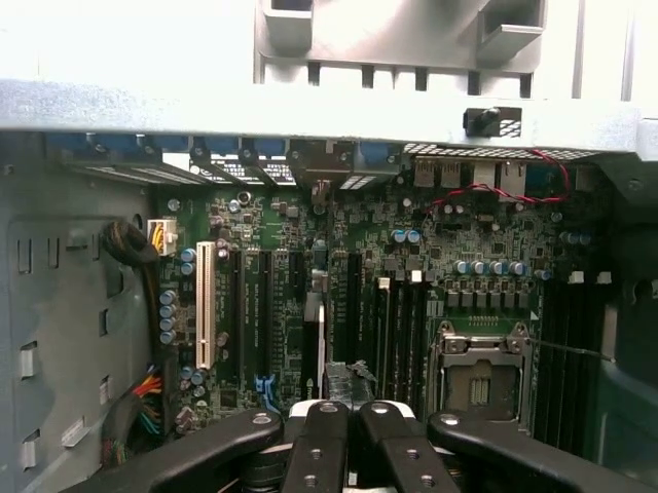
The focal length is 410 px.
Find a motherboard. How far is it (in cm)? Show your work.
Pixel: (403, 285)
Edges: (160, 298), (543, 294)
Size in pixels = √((543 − 160)² + (298 − 294)²) = 383 px
True size ≈ 27.2 cm
Distance from the camera = focal length × true size / size in pixels = 410 × 27.2 / 383 = 29.1 cm
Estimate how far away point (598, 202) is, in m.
0.29
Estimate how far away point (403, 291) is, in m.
0.28
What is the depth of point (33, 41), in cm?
28.2
